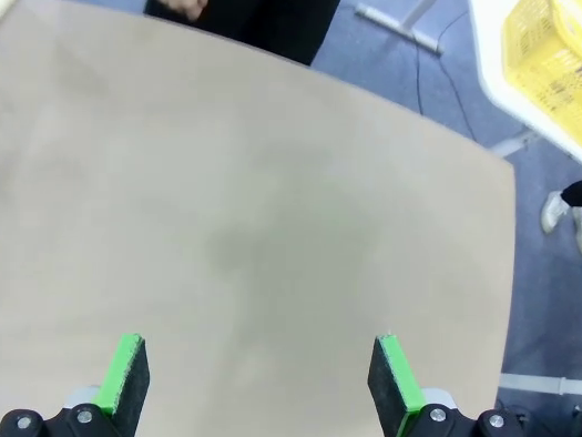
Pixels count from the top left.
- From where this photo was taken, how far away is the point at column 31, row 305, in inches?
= 13
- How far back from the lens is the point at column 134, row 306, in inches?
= 15
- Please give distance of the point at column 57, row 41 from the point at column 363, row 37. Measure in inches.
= 60
